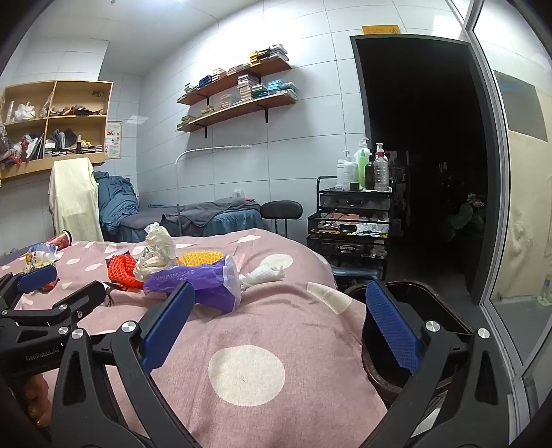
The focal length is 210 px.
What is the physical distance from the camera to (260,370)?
153 mm

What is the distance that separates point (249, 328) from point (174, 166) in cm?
237.7

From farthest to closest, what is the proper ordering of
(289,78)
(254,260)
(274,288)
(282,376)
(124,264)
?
(289,78) → (254,260) → (124,264) → (274,288) → (282,376)

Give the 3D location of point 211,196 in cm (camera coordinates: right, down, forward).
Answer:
(-64.3, -25.2, 191.9)

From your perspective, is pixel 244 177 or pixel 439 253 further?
pixel 439 253

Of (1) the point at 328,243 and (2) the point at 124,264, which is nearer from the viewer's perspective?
(2) the point at 124,264

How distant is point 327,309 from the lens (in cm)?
25.8

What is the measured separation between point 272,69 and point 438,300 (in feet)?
5.66

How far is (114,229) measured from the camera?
1.54 meters

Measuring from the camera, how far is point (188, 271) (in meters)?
0.25

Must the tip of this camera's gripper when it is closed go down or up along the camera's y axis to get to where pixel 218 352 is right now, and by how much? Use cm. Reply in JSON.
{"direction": "down", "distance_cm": 8.4}

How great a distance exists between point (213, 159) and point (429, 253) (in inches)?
108.14

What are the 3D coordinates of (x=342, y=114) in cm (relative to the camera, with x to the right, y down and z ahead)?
(42.2, -73.3, 125.4)

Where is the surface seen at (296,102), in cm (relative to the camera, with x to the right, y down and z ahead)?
(12.1, -88.8, 137.9)

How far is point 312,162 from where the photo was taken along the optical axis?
56.03 inches

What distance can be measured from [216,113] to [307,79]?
2.509 feet

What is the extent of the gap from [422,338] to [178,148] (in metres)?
2.48

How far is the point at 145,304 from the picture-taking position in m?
0.26

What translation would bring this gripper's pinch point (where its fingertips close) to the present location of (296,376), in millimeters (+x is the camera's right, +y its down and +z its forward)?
(13, 97, 19)

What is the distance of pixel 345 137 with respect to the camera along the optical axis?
128.1 centimetres

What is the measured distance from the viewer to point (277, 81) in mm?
1247

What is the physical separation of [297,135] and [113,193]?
2159 mm

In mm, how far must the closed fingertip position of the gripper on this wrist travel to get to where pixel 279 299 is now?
161

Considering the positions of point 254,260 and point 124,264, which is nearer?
point 124,264

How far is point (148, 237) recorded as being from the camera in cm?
25.2

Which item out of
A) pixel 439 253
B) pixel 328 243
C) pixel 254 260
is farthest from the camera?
pixel 439 253

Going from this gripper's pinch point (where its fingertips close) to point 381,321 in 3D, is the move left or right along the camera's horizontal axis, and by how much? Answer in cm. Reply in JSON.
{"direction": "right", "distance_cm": 4.9}
